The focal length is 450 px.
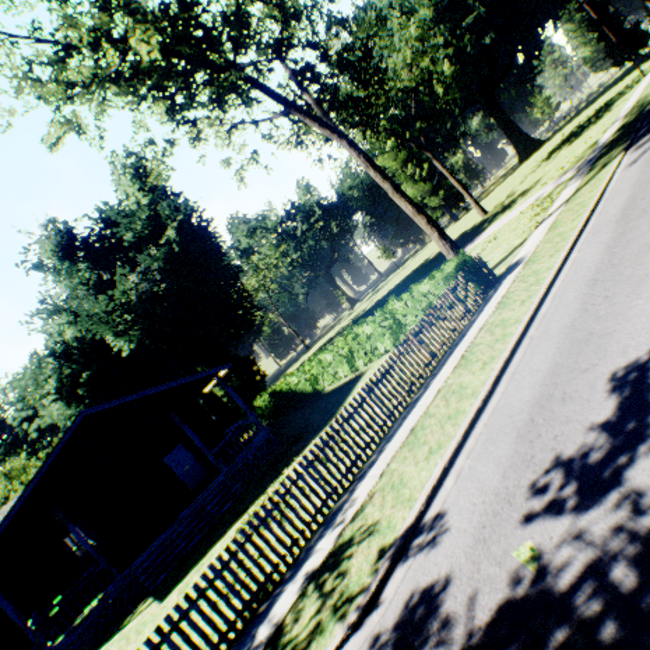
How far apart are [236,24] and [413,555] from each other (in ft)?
57.3

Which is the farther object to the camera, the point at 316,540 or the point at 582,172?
the point at 582,172

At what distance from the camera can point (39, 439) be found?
8726 cm

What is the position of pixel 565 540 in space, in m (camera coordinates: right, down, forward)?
(2.51, 2.22, 4.61)

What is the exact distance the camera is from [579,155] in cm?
2686

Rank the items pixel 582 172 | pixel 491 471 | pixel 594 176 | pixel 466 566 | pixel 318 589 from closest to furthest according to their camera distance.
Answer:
pixel 466 566 < pixel 491 471 < pixel 318 589 < pixel 594 176 < pixel 582 172

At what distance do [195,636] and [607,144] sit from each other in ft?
86.9

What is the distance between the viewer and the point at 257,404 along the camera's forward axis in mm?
32616

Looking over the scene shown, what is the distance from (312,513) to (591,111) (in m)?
61.4

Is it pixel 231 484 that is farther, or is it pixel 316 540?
pixel 231 484

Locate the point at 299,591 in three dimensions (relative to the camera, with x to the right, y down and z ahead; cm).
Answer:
(-37, 454, 818)

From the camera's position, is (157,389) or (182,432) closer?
(157,389)

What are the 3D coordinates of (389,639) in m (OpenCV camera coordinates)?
(0.80, 3.71, 5.60)

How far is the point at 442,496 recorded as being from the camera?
23.6ft

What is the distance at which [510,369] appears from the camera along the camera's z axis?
897 centimetres

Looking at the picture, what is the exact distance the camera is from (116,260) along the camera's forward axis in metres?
37.4

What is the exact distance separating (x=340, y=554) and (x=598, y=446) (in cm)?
482

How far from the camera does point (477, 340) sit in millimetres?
11791

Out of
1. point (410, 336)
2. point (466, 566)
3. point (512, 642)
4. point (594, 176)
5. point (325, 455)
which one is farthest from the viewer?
point (594, 176)

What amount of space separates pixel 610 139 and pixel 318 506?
967 inches

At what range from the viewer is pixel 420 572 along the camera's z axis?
20.2 ft

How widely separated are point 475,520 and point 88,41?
744 inches

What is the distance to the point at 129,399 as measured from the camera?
19505 millimetres
